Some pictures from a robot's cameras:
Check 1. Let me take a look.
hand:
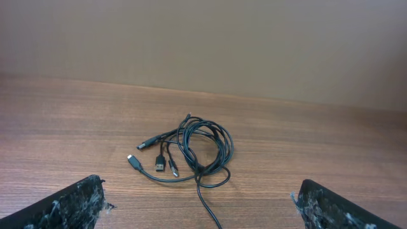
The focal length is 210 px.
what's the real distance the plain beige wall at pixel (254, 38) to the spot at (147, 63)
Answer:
0.31m
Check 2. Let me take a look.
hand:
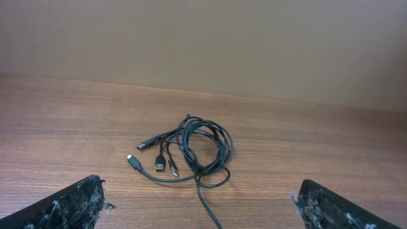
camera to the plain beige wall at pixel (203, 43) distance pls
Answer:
0.56m
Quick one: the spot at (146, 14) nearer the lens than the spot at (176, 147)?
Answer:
nope
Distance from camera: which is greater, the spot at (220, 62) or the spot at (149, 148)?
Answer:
the spot at (220, 62)
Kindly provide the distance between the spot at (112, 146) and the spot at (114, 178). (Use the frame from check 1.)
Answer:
0.07m
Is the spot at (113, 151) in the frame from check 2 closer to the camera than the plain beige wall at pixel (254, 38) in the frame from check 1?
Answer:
yep
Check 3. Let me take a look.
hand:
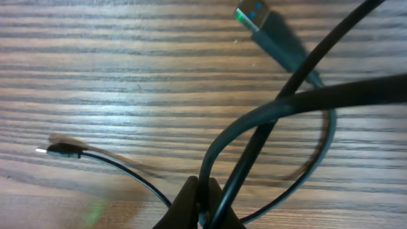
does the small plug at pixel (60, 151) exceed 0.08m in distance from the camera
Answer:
yep
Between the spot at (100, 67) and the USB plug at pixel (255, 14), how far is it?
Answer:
0.09m
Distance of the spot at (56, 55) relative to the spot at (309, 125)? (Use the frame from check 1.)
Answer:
0.69m
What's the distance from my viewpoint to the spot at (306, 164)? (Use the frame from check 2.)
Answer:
0.40m
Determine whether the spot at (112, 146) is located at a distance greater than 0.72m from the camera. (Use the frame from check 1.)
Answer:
nope
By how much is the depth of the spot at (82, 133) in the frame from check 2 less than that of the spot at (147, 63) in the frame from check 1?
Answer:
0.20m
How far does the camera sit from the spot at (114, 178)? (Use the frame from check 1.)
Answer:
0.30m
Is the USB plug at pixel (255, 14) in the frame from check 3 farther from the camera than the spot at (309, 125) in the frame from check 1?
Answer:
nope
